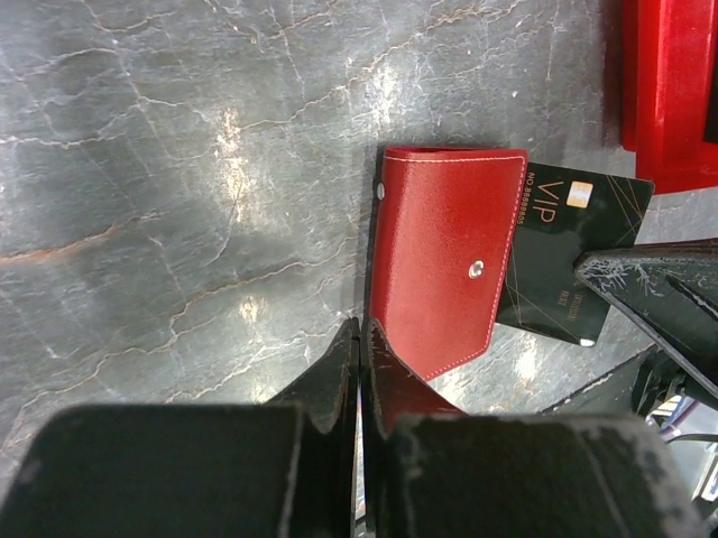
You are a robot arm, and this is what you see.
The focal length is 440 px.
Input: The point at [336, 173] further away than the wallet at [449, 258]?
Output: no
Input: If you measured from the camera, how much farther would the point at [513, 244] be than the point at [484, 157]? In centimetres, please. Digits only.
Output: 4.1
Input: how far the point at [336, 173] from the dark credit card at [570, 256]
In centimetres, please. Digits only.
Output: 12.0
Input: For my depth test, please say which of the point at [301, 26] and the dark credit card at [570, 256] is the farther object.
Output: dark credit card at [570, 256]
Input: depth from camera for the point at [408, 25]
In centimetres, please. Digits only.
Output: 15.4
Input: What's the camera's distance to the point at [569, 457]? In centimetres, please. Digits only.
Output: 3.1
